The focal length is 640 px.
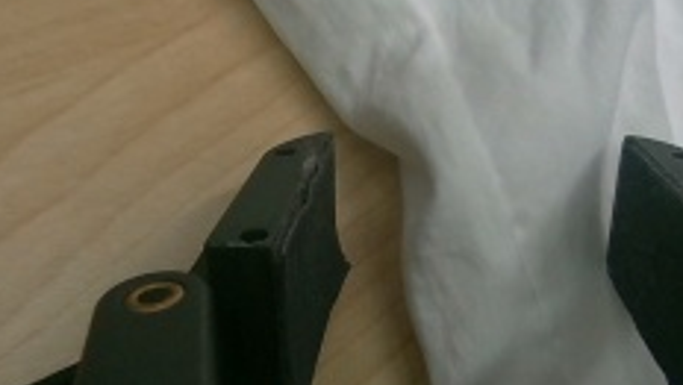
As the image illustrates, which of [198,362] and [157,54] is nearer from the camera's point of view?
[198,362]

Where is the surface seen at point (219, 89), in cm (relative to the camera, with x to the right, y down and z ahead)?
(-2.4, -2.1, 13.1)

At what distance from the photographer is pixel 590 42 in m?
0.122

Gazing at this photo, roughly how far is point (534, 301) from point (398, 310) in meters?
0.021

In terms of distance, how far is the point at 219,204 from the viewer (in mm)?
122

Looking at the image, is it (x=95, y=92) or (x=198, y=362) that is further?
(x=95, y=92)

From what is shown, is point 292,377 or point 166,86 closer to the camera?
point 292,377

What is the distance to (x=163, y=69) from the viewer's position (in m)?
0.132

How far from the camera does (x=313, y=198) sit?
0.086 m

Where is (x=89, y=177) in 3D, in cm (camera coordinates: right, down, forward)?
(-4.5, -0.3, 12.2)

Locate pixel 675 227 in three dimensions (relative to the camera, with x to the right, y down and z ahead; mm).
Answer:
(43, 5, 78)

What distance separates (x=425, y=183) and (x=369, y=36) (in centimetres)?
3.2

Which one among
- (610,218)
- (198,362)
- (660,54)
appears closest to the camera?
(198,362)

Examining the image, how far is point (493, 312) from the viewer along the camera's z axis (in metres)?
0.095

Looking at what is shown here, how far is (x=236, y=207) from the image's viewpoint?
8.1cm

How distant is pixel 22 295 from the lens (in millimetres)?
113

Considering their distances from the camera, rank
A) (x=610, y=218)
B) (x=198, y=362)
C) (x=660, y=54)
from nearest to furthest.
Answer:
1. (x=198, y=362)
2. (x=610, y=218)
3. (x=660, y=54)

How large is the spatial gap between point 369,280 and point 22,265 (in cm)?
5.9

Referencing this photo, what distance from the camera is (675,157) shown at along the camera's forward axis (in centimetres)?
8.8

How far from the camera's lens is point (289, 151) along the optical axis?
0.314 ft

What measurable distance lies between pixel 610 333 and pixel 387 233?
1.51 inches

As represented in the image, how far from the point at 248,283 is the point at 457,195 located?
0.137ft

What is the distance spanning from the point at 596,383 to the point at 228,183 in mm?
73
